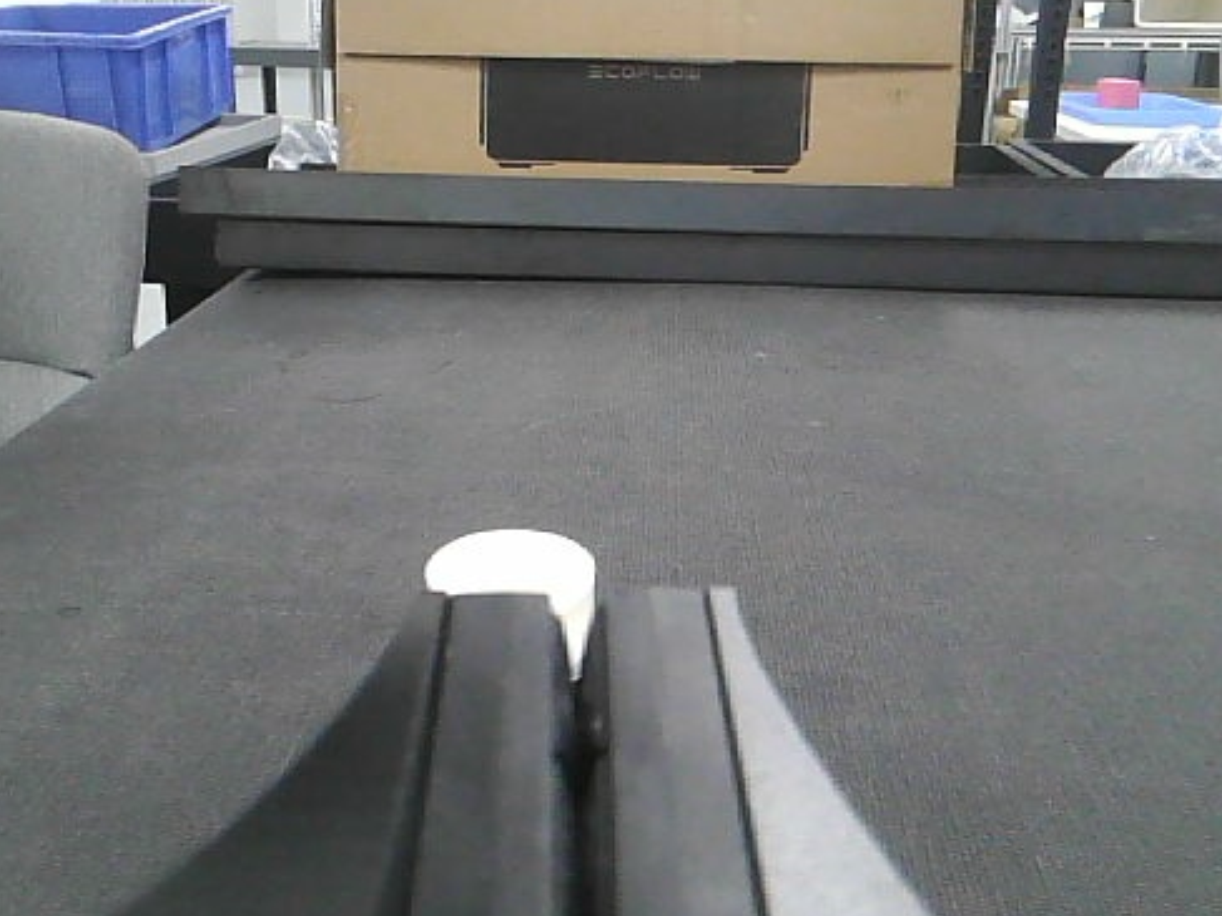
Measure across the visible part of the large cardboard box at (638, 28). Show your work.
True size ≈ 44.5 cm
Edges: (338, 24), (963, 33)
Apparent size = sqrt((963 - 338)^2 + (33 - 24)^2) = 625 px
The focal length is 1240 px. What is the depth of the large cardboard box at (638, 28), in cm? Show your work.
Distance = focal length * true size / apparent size = 1240 * 44.5 / 625 = 88.3 cm
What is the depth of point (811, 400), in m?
0.69
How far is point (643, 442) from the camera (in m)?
0.63
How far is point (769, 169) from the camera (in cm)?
91.6
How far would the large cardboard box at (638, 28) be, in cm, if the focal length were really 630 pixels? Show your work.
Distance = focal length * true size / apparent size = 630 * 44.5 / 625 = 44.9 cm
